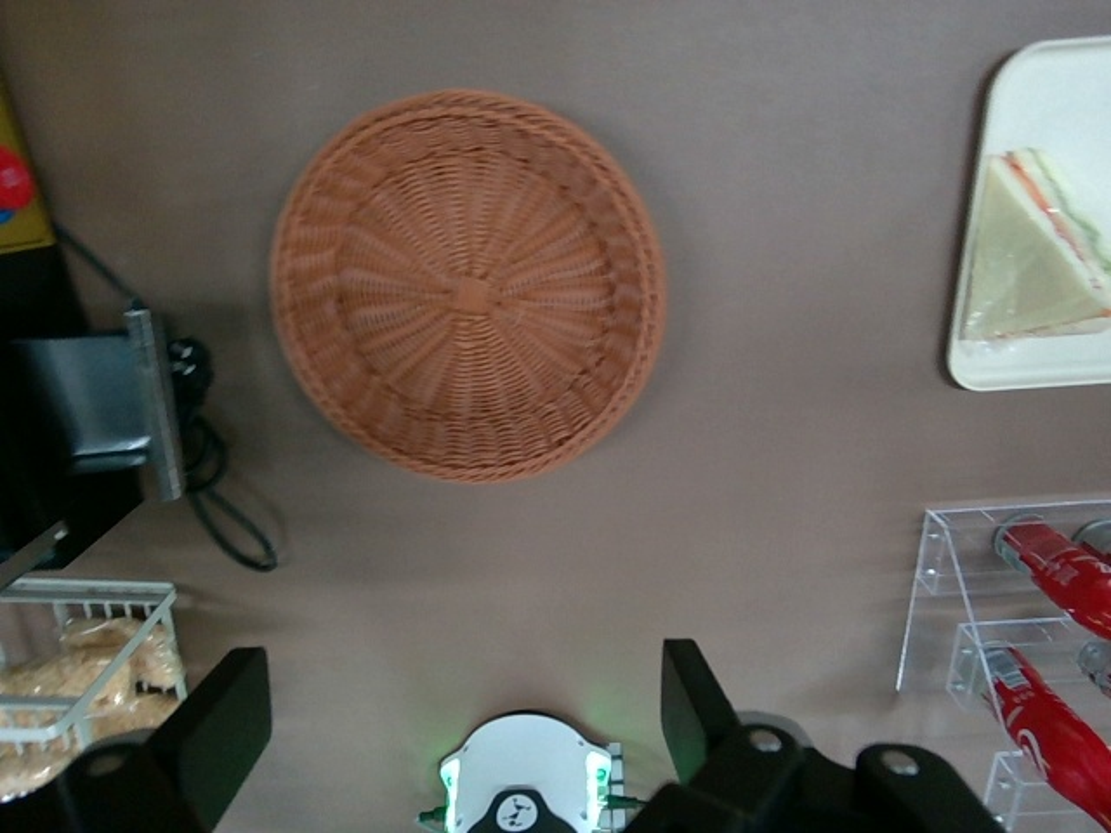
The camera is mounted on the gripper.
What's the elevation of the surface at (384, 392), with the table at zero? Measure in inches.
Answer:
0.7 inches
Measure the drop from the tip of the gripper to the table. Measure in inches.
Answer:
16.6 inches
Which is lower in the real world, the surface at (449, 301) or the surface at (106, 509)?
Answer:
the surface at (449, 301)
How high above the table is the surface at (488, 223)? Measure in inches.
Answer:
0.6 inches
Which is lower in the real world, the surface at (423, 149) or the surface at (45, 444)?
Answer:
the surface at (423, 149)
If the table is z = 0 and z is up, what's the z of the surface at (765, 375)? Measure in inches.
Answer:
0.0 inches
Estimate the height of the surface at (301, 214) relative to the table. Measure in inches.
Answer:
1.9 inches
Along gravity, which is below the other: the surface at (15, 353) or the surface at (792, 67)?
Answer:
the surface at (792, 67)
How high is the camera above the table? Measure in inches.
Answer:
21.8 inches
